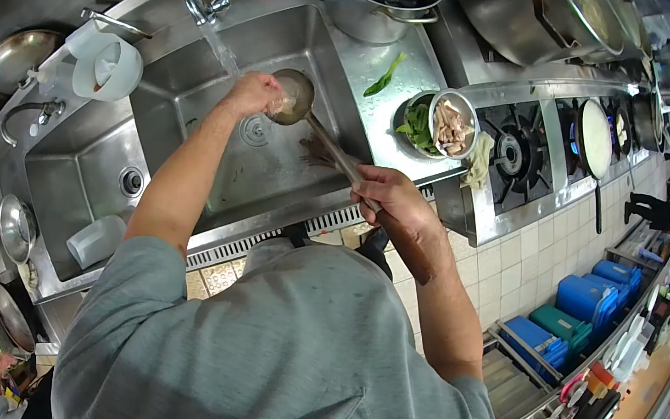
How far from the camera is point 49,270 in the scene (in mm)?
569

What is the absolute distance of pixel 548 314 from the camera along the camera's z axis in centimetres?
194.5

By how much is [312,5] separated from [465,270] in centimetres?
187.1

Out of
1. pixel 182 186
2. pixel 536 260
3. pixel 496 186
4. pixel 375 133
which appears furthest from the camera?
pixel 536 260

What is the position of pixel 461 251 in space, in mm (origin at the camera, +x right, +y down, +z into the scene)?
(904, 280, 1841)

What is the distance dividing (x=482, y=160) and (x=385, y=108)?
29.9 cm

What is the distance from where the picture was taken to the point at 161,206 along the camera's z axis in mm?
328

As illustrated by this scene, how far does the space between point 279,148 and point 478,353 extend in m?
0.820

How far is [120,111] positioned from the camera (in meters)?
0.759

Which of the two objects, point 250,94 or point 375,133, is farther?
point 375,133

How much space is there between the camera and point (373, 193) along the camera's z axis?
400mm

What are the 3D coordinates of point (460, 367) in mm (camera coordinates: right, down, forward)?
(200, 233, 352)

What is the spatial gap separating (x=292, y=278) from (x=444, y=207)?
0.759 meters

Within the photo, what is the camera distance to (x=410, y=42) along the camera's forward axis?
1.982 feet

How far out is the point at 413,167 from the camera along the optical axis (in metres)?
0.645

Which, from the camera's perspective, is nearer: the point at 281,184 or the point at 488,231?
the point at 488,231

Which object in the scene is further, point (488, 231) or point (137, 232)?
point (488, 231)

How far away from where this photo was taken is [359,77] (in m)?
0.600

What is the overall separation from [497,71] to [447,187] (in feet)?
1.331

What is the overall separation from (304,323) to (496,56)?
74.4 cm

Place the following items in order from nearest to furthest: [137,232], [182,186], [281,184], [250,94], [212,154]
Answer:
[137,232] → [182,186] → [212,154] → [250,94] → [281,184]

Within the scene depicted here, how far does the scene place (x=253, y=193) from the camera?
36.56 inches

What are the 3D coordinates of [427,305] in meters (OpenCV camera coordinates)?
(0.147, 0.146, 0.403)
